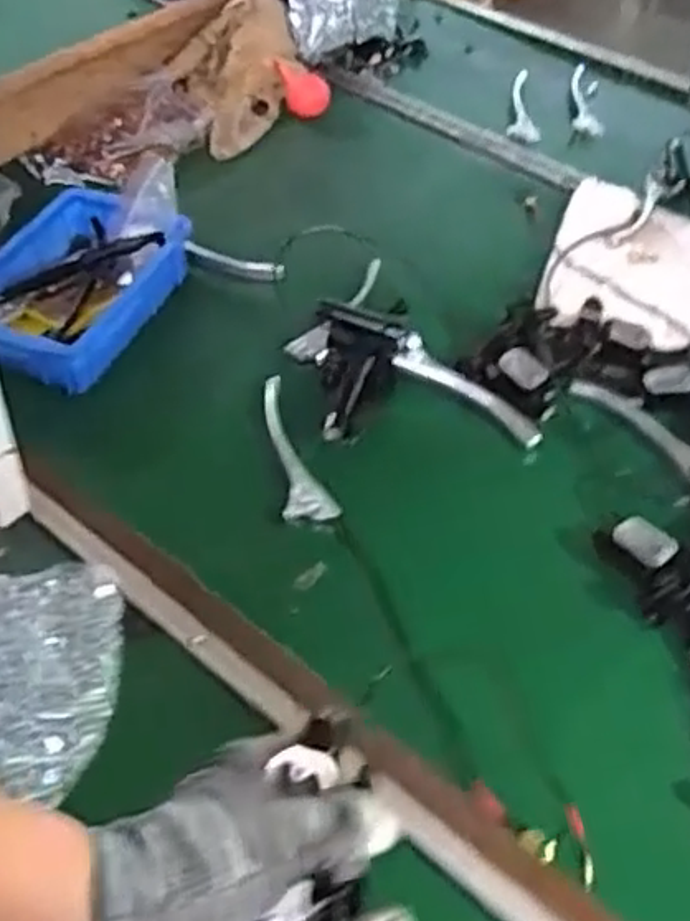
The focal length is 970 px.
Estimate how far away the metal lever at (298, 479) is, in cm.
77.1
